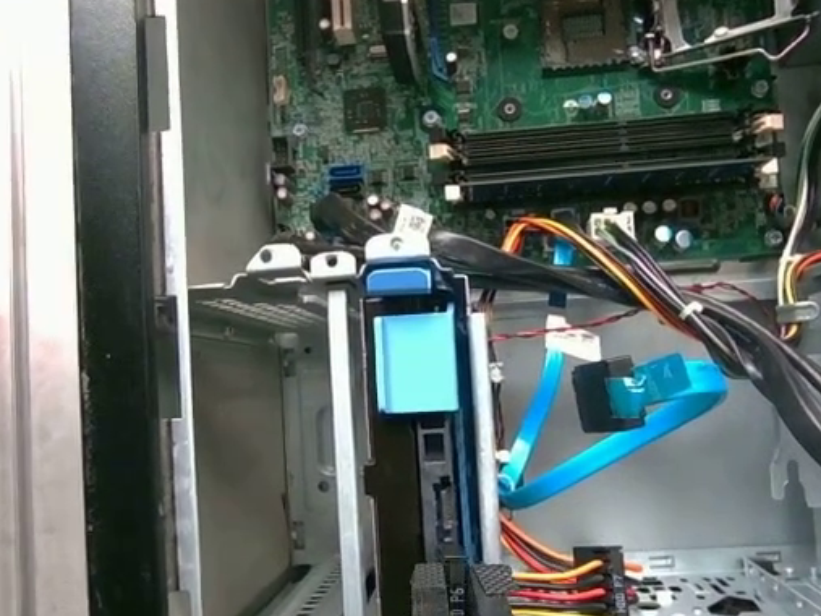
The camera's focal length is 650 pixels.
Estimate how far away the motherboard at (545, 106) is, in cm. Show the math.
True size ≈ 24.3 cm
Opposite edges: (271, 106), (774, 106)
Apparent size = 774 - 271 = 503 px
Distance = focal length · true size / apparent size = 650 · 24.3 / 503 = 31.4 cm
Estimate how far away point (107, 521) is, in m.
0.16
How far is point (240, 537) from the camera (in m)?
0.25
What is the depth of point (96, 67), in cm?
16.5
